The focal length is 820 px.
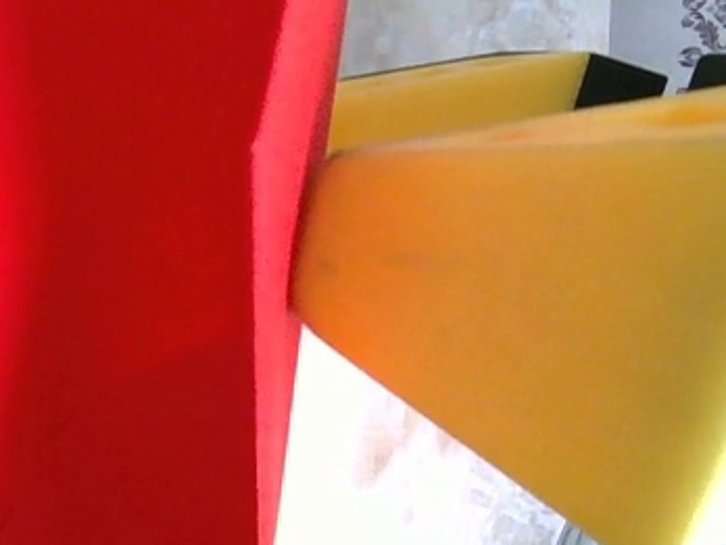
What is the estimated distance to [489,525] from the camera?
33.5 cm

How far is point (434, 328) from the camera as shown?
0.211 feet

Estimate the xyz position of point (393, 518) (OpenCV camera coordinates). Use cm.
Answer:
(0.9, 7.0, 22.9)

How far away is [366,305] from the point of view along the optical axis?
6.7 cm

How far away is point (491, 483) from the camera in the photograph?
33.5 cm

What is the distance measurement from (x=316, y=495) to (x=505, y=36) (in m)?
0.201

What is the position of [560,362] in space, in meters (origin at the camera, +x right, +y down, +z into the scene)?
(0.014, 0.007, 0.061)

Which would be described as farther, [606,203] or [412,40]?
[412,40]

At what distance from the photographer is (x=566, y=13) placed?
42.3 centimetres

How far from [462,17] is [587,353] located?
0.734ft

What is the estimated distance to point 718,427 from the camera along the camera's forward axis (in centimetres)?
5.7

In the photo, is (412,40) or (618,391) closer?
(618,391)

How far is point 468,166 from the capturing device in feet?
0.210

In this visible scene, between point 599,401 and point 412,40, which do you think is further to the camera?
point 412,40

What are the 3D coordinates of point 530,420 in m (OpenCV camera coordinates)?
(0.012, 0.011, 0.062)

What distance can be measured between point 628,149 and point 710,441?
0.79 inches

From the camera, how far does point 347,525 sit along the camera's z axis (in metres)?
0.200

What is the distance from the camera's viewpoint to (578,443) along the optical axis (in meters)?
0.061
